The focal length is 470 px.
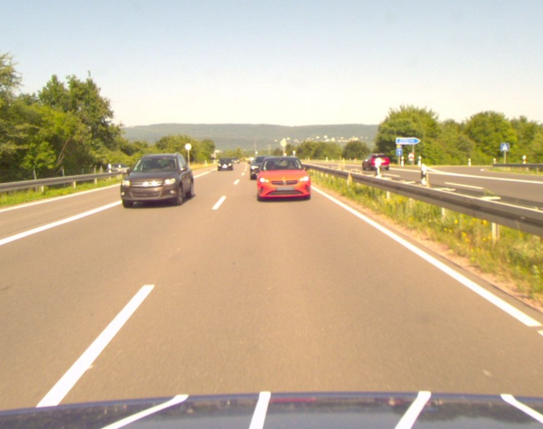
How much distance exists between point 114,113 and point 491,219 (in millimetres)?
43413

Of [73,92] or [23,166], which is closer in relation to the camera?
[23,166]

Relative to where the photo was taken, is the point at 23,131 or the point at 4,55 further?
the point at 23,131

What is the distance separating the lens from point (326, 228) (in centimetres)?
1010

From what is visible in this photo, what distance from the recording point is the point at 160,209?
15.0 metres

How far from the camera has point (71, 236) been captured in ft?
33.7

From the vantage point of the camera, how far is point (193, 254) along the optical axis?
8065 millimetres

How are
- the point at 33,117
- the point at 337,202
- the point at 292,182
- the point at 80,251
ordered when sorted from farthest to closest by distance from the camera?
1. the point at 33,117
2. the point at 292,182
3. the point at 337,202
4. the point at 80,251

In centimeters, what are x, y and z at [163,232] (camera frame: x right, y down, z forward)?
(-235, 34, 1026)

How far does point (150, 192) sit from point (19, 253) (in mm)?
5440

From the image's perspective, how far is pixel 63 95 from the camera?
42.0 meters

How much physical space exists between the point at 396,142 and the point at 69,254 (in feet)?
208

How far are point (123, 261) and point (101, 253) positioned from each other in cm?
109

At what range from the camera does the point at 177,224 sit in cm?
1154

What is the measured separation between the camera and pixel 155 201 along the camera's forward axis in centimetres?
1399

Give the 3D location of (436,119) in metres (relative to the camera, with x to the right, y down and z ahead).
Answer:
(25.35, -14.84, 72.36)

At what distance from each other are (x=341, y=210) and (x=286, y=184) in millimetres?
4003

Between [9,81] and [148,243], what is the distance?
56.7 feet

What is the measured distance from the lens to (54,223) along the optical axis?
12629mm

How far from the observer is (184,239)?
9.50 meters

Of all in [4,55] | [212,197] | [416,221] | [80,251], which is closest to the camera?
[80,251]

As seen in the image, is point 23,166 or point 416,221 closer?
point 416,221

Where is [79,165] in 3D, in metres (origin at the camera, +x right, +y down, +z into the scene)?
(-12.67, -3.33, 30.51)
